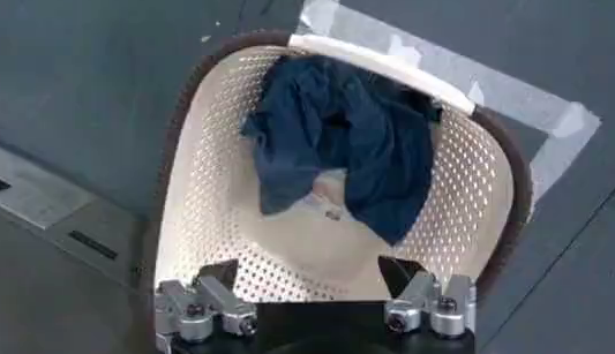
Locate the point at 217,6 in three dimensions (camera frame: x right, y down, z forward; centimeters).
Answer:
(-11.2, -21.2, 47.0)

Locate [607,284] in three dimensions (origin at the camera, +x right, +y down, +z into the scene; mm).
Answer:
(386, 138, 499)

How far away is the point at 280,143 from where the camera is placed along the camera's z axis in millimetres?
382

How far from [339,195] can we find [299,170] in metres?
0.07

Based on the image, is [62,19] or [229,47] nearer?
[229,47]

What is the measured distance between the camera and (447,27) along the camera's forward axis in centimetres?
43.3

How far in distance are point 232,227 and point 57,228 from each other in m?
0.24

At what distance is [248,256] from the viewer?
1.744ft

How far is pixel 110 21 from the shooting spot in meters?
0.50

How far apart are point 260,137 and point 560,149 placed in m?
0.35

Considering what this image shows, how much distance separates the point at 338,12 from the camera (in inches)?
17.73

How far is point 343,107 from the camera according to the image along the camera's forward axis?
38.9 centimetres

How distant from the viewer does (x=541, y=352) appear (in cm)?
54.9

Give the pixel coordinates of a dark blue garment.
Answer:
[346,136]

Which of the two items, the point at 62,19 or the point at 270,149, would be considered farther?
the point at 62,19

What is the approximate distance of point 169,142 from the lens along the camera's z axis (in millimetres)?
308

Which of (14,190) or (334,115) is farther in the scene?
(14,190)

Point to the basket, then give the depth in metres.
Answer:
(215,170), 0.408 metres

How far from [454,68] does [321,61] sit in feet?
0.57
